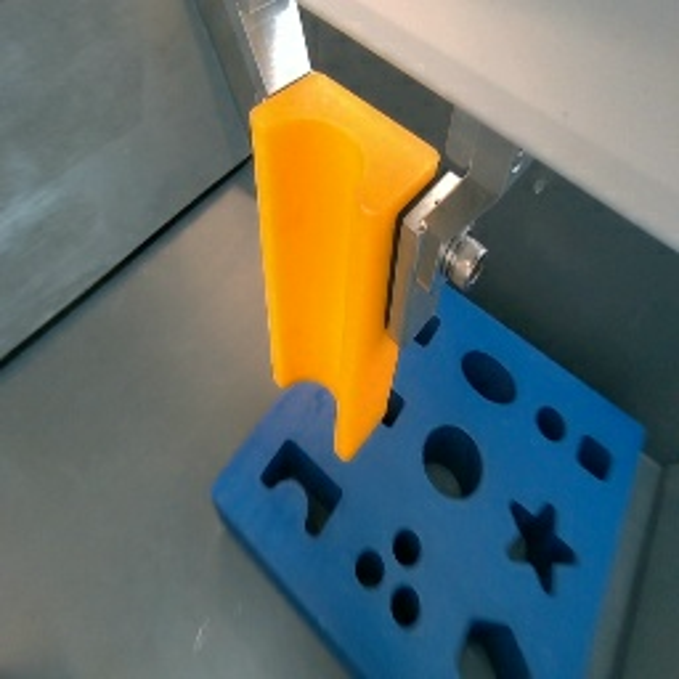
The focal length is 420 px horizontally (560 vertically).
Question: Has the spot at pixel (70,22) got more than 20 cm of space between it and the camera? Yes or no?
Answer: yes

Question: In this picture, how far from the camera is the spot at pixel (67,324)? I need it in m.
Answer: 0.395 m

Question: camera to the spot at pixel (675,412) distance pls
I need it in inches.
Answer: 13.0 in

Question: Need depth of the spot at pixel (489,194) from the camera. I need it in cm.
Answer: 10.2 cm

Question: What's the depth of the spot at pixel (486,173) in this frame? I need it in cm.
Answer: 10.0 cm

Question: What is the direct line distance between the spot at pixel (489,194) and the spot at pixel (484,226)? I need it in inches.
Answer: 11.6 in

